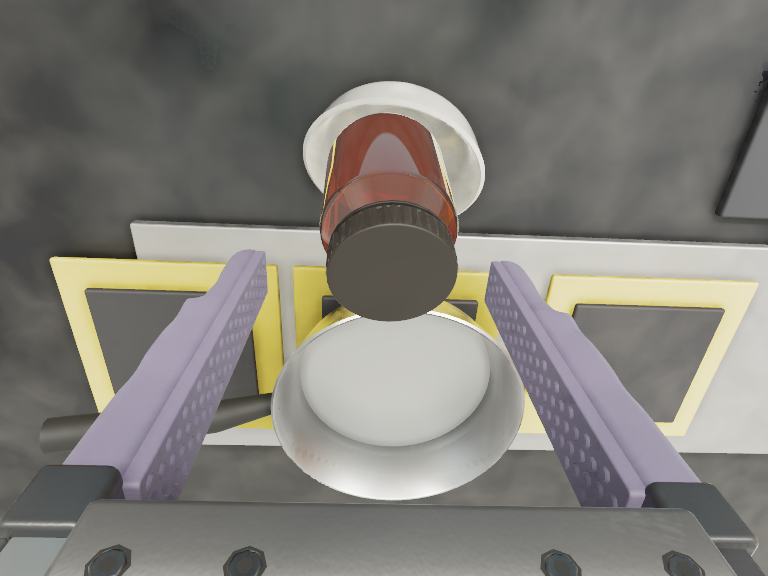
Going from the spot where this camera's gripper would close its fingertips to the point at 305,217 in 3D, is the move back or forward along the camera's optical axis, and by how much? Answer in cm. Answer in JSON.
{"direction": "forward", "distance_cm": 13.7}

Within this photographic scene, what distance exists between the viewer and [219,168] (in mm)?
288

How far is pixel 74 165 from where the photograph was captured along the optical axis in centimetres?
28.5

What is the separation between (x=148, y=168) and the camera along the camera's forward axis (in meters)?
0.287

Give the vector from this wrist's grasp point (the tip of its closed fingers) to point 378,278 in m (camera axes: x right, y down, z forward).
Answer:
(0.000, 0.000, 0.031)

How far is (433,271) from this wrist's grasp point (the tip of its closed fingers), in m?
0.037

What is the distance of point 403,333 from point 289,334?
0.281 ft

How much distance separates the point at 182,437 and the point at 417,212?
0.128m

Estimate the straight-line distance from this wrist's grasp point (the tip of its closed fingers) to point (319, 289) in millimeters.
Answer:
154

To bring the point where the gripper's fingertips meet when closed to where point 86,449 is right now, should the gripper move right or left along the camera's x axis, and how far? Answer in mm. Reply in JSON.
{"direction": "left", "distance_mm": 49}

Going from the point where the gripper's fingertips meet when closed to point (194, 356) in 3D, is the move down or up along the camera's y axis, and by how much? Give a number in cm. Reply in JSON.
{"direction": "down", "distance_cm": 2.0}

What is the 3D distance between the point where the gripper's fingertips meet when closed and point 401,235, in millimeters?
24

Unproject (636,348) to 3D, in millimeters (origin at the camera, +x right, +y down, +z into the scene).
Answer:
(189, 45, 341)

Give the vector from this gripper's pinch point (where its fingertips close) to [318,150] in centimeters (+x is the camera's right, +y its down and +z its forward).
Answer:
(-3.5, -7.3, 8.8)

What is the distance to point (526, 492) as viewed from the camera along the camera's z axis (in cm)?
44.2

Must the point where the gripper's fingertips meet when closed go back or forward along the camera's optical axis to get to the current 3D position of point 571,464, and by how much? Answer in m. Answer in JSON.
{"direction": "back", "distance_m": 0.071}

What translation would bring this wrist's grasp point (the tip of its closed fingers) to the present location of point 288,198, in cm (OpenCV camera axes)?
(-6.1, -5.4, 13.0)

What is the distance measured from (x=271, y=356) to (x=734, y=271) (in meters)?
0.340

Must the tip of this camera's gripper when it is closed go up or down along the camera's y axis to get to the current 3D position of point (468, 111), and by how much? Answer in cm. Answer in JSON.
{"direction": "up", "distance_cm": 10.3}

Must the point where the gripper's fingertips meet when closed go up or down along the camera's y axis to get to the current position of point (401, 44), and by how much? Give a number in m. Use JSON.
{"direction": "up", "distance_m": 0.134}
